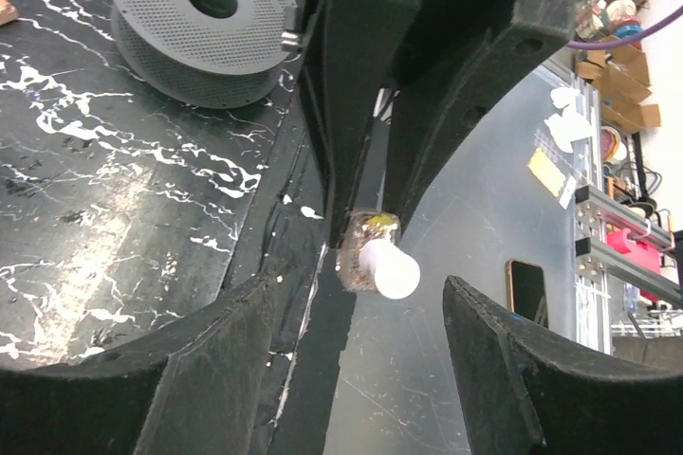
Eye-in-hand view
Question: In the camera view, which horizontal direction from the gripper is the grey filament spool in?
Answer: Left.

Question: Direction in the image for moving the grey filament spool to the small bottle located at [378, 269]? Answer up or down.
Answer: Down.

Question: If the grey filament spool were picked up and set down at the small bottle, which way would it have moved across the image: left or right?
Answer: Right.

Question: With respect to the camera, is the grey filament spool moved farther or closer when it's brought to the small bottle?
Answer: Closer.

